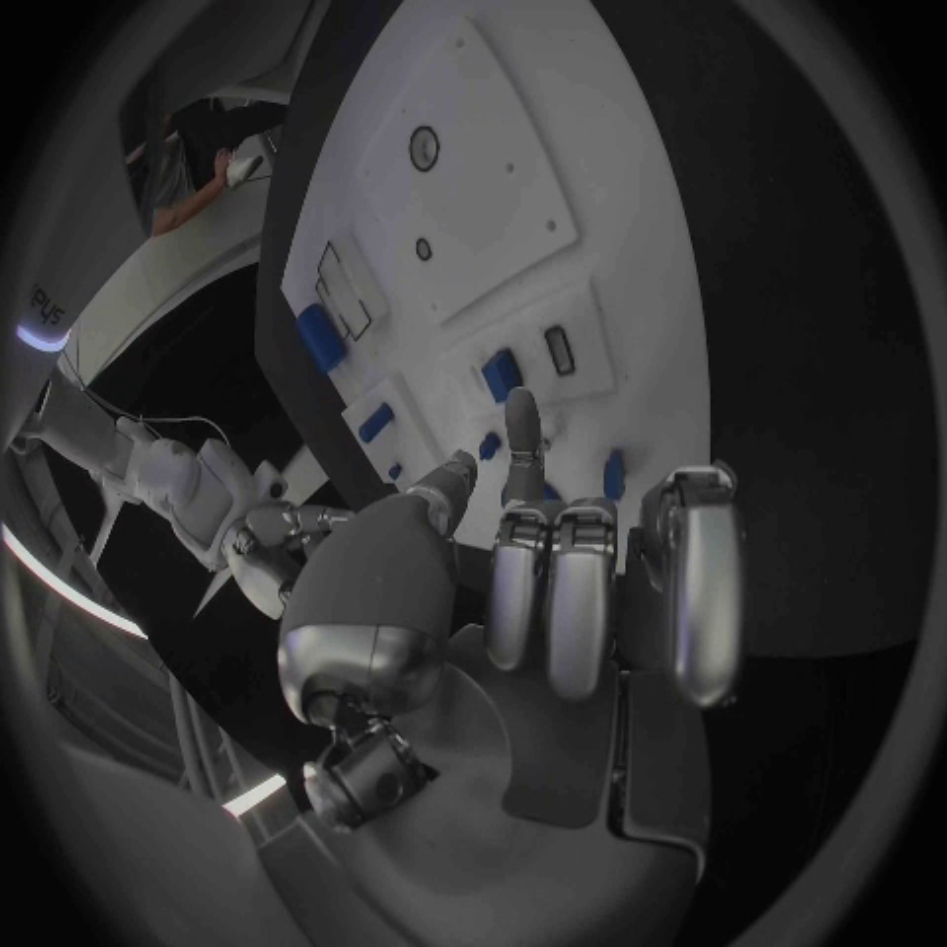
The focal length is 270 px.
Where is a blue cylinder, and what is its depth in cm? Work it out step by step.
Pixel: (314, 324)
Edge pixels: (306, 307), (335, 366)
Size in the image = √((335 − 306)² + (366 − 307)²) = 66 px
Actual size ≈ 6.1 cm
Distance = focal length × actual size / size in the image = 270 × 6.1 / 66 = 25.0 cm
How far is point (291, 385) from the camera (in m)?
0.449
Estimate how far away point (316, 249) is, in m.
0.198
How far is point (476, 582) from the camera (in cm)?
44.8
